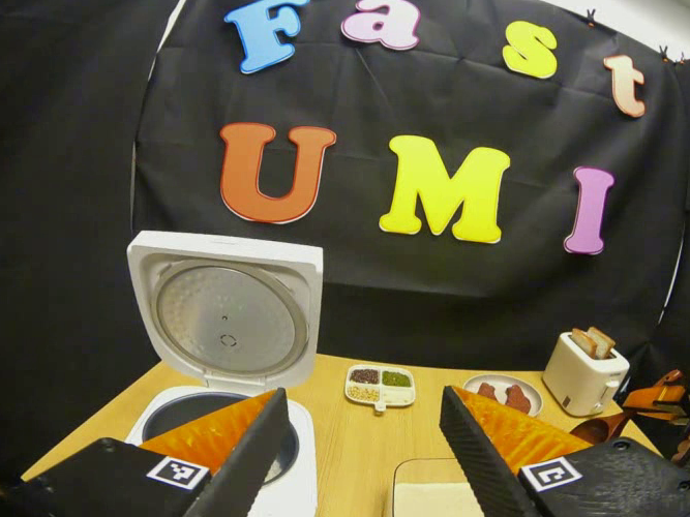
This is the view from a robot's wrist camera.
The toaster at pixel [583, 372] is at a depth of 20 inches.
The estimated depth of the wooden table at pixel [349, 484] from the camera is 15 inches.
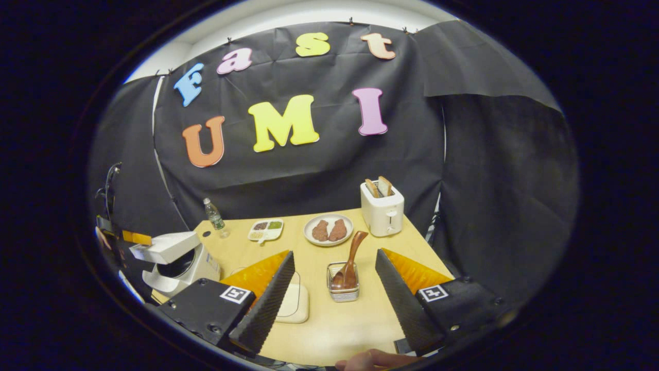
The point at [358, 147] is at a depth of 33 inches.
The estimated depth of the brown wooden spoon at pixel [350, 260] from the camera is 14 inches.
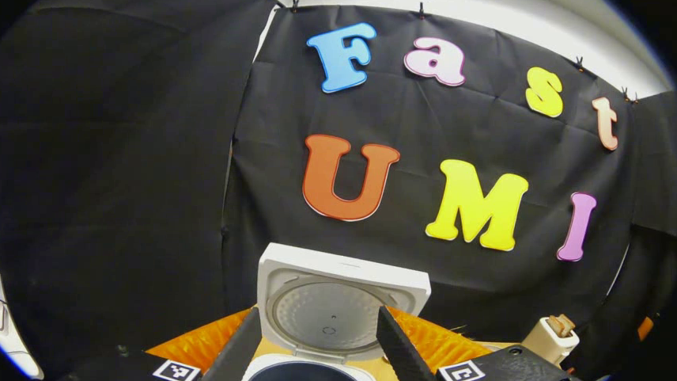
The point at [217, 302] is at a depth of 34 inches.
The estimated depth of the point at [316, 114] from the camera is 33 inches.
